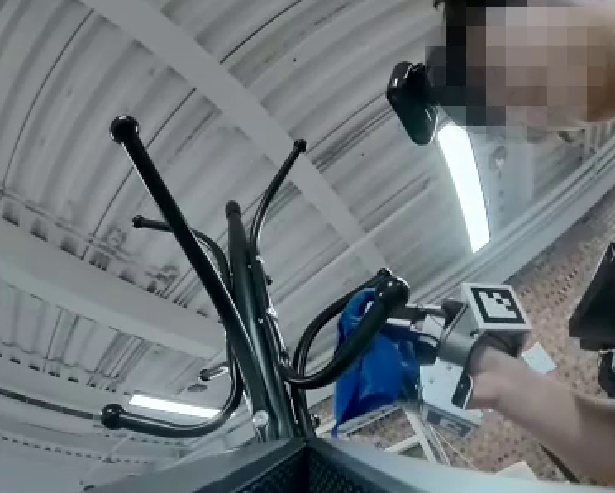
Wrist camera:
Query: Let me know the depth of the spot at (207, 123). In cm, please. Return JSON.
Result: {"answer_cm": 146.2}
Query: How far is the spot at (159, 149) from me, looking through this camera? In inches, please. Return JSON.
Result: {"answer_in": 56.8}
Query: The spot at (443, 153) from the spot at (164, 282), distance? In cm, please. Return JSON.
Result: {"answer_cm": 219.1}
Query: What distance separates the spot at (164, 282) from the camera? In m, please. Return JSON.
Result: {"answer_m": 1.936}
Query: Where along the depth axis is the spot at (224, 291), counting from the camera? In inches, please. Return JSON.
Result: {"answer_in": 7.6}
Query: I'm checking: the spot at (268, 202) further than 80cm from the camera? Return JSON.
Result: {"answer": false}
